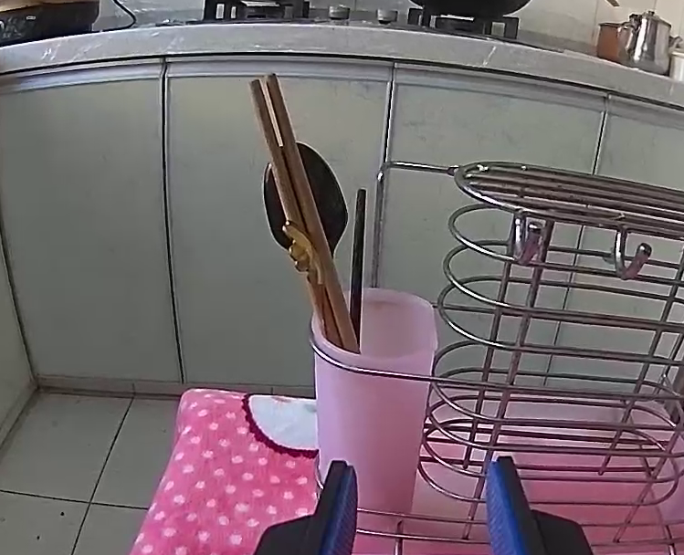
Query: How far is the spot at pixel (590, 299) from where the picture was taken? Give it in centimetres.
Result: Close to 108.5 centimetres.
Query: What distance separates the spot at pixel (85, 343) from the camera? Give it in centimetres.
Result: 112.9 centimetres, roughly.
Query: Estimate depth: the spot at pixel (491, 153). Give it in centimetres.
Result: I'd estimate 96.5 centimetres.
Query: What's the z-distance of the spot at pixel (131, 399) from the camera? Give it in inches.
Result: 47.2 inches, roughly.
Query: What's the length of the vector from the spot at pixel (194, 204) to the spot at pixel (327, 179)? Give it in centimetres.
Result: Approximately 79.9 centimetres.
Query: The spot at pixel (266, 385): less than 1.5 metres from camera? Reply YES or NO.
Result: YES.
